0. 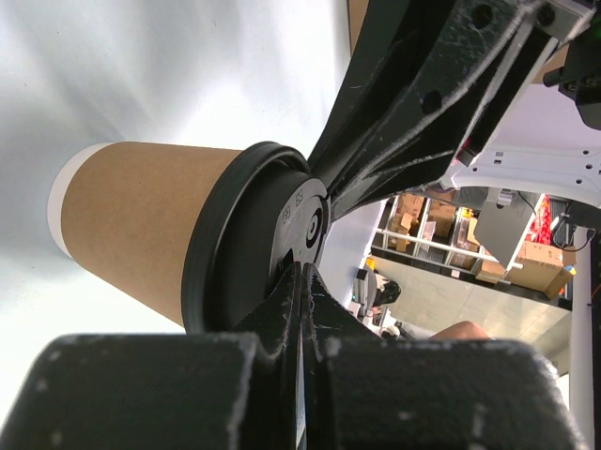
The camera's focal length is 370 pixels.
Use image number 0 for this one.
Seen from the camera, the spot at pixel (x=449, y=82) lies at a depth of 5.5 in.
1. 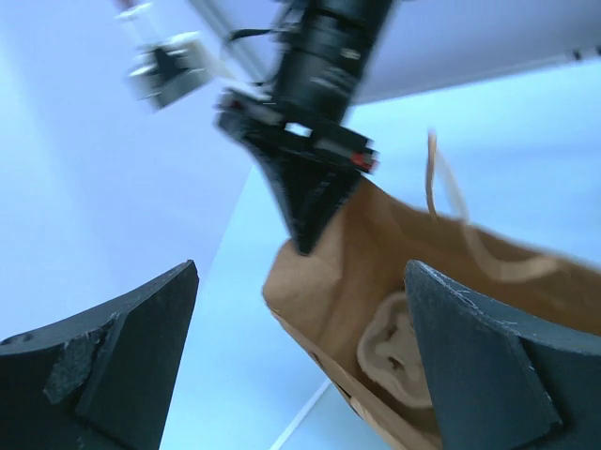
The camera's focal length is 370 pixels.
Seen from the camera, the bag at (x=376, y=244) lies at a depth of 12.5 in.
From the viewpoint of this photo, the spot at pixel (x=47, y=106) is 22.9 in away.
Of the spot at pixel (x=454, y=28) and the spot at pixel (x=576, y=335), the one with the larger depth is the spot at pixel (x=454, y=28).
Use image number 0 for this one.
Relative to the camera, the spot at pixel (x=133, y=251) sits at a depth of 5.2 in.
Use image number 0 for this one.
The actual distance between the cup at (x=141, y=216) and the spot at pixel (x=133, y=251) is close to 0.5 in.
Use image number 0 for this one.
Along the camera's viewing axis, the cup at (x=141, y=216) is 5.1 in out.
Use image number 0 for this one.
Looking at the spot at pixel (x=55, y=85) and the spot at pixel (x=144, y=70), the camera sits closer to the spot at pixel (x=55, y=85).
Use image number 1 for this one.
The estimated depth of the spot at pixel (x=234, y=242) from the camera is 32.3 in.
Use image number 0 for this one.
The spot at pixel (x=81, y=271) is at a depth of 6.9 in.
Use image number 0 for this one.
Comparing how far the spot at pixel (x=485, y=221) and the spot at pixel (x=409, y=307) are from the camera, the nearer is the spot at pixel (x=485, y=221).
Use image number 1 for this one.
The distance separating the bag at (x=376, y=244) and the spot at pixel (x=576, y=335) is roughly 9.4 in.
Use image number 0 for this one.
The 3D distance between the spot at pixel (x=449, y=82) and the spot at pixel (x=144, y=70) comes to 5.6 in.
